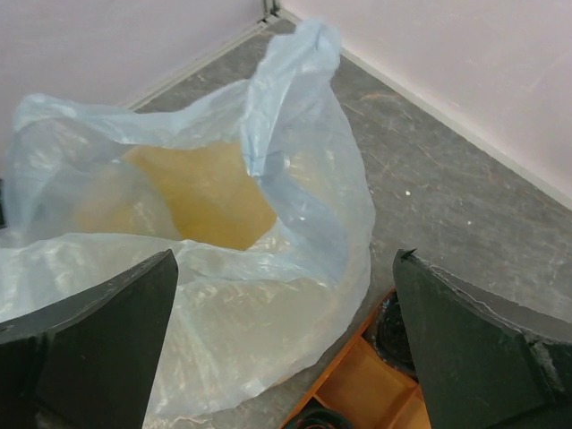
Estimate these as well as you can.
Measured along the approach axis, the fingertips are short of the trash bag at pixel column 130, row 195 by 5.3 in.
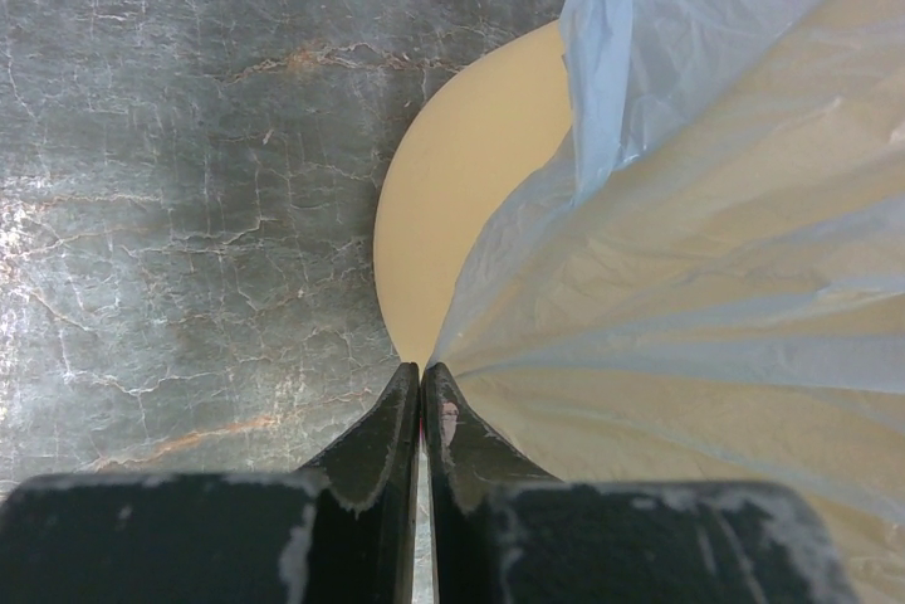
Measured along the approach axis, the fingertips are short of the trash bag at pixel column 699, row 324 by 2.8 in.
